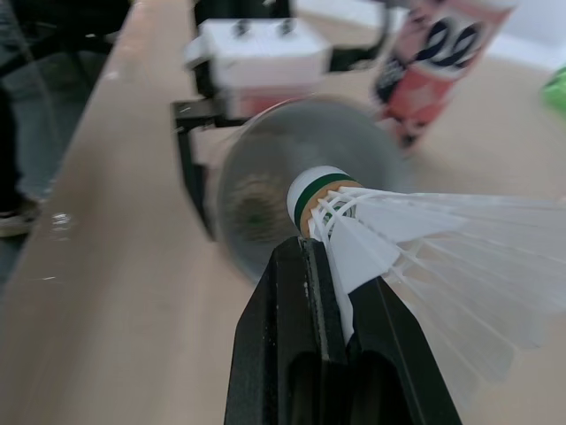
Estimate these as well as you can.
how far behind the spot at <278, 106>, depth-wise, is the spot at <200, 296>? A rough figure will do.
~7 centimeters.
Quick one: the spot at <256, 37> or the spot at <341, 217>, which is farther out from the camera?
The spot at <256, 37>.
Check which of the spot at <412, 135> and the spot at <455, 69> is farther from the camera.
The spot at <412, 135>.
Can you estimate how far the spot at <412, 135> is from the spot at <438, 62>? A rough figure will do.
~7 centimeters.
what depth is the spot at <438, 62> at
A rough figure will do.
~26 centimeters.
